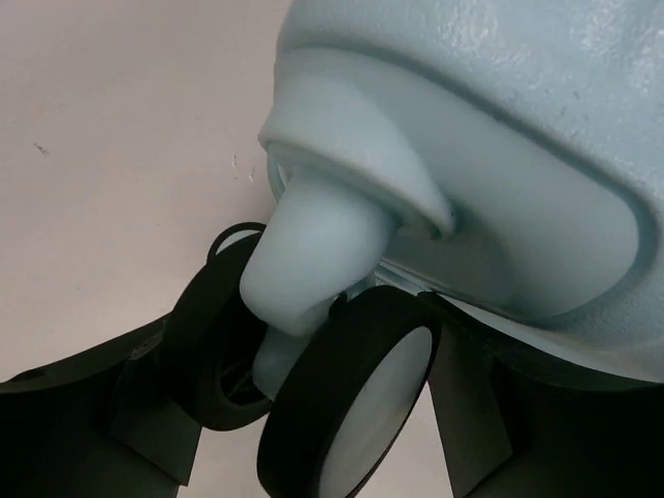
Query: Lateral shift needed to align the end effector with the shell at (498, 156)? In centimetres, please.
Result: Right: 4 cm.
